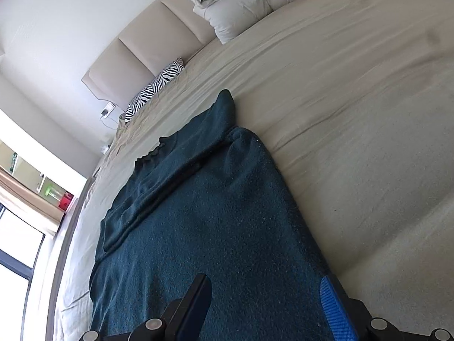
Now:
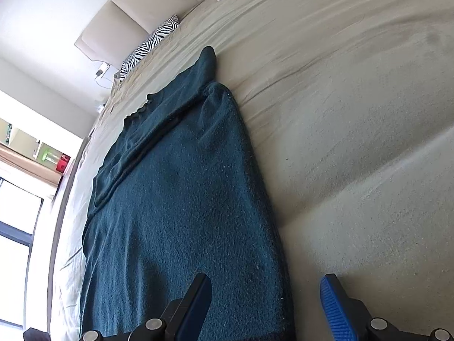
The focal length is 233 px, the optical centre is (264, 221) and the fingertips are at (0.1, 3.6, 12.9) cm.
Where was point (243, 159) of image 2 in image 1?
[287, 210]
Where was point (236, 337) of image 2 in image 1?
out of view
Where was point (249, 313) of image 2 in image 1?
out of view
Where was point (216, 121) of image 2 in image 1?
[249, 169]
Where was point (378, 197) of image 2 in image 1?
[435, 242]
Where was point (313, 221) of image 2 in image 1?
[372, 272]
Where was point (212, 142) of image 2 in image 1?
[246, 191]
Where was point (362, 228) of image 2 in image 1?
[426, 273]
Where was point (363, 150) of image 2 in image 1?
[411, 198]
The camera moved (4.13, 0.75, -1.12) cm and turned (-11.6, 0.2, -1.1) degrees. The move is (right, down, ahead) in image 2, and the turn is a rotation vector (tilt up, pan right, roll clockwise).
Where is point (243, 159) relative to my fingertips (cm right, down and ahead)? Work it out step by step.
Same point in image 1: (287, 210)
Lens distortion: small
Corrected for the turn = (287, 210) rotated by (11.6, -0.2, 1.1) degrees = (288, 162)
Parallax in x = 288 − 243 = 45 px
Pixels from centre = 288 − 264 = 24 px
Depth = (focal length × move right − pixels from centre × move ahead) ÷ parallax = (233 × 4.13 − 24 × (-1.12)) ÷ 45 = (962.29 − (-26.88)) ÷ 45 = 989.17 ÷ 45 = 22.0 cm
Right of the camera ≈ -2.1 cm
Down from the camera ≈ -6.1 cm
Offset = (right, down, depth) − fingertips = (-2.1, -6.1, 22.0) − (0.1, 3.6, 12.9) = (-2.2, -9.7, 9.1) cm
If I closed now, would that point be between the fingertips? no
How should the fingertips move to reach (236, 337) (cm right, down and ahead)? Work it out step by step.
Same point in image 1: out of view, so can't triangulate
Depth by eye ≈ 15.6 cm
Right of the camera ≈ -2.1 cm
Down from the camera ≈ 8.5 cm
Offset = (right, down, depth) − fingertips = (-2.1, 8.5, 15.6) − (0.1, 3.6, 12.9) = (-2.2, 4.9, 2.7) cm
If I closed now, would that point be between the fingertips? no
